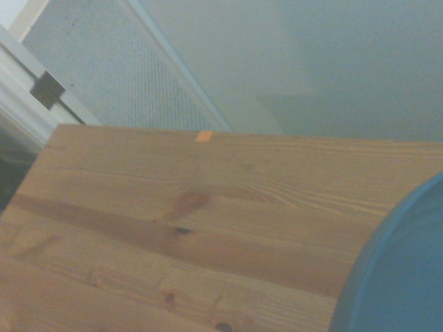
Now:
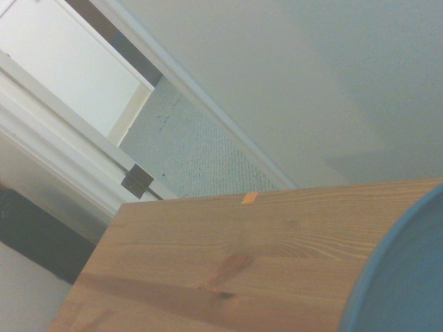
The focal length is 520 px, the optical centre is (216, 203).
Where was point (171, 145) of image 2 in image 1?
[80, 52]
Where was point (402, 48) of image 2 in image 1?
[351, 0]
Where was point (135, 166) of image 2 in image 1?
[46, 73]
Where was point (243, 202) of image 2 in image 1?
[197, 140]
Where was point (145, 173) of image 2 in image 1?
[56, 83]
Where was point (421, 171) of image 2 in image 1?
[345, 115]
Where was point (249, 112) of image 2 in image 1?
[188, 39]
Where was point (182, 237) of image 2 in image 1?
[132, 169]
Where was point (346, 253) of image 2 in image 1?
[302, 201]
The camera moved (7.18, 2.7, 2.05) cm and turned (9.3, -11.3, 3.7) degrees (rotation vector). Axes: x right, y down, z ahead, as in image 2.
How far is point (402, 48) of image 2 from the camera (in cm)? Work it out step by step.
Same point in image 1: (351, 0)
Lens distortion: small
Corrected for the turn = (351, 0) rotated by (-9.3, 11.3, -3.7) degrees = (446, 70)
Shift in x = 446 - 402 = 44 px
Pixels from centre = 446 - 216 = 230 px
Depth = (focal length × move right - pixels from centre × move ahead) / shift = (520 × 7.18 - 230 × 2.05) / 44 = (3733.6 - 471.5) / 44 = 3262.1 / 44 = 74.1 cm
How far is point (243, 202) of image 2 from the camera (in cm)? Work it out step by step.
Same point in image 1: (197, 140)
Lens distortion: small
Corrected for the turn = (197, 140) rotated by (-9.3, 11.3, -3.7) degrees = (299, 223)
Shift in x = 299 - 243 = 56 px
Pixels from centre = 299 - 216 = 83 px
Depth = (focal length × move right - pixels from centre × move ahead) / shift = (520 × 7.18 - 83 × 2.05) / 56 = (3733.6 - 170.15) / 56 = 3563.45 / 56 = 63.6 cm
